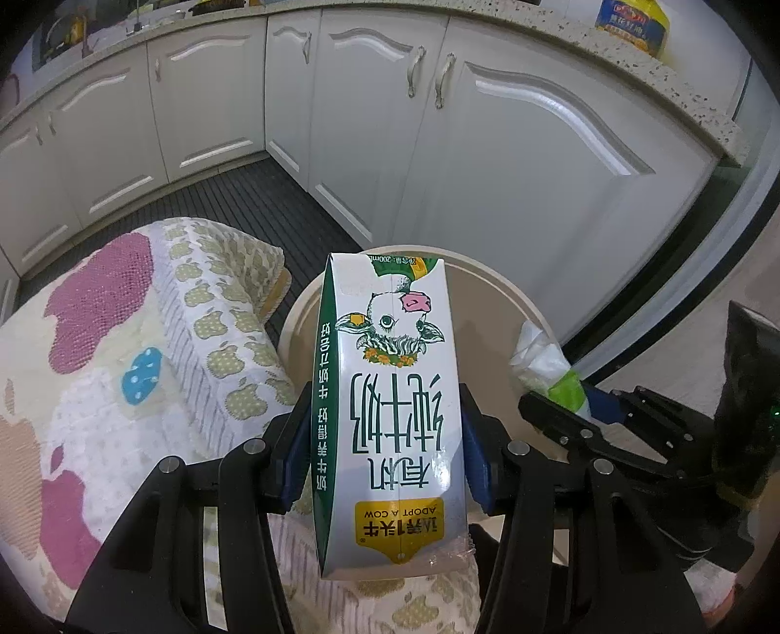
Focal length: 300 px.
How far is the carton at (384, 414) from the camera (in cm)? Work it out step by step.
Real span ≈ 4.8 cm
Edges: (312, 418), (460, 410)
Span in the image = √((460 - 312)² + (418 - 410)²) = 148 px
Depth = focal length × real span / span in the image = 300 × 4.8 / 148 = 9.7 cm
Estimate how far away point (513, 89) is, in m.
0.304
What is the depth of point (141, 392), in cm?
12.0
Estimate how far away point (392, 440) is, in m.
0.086
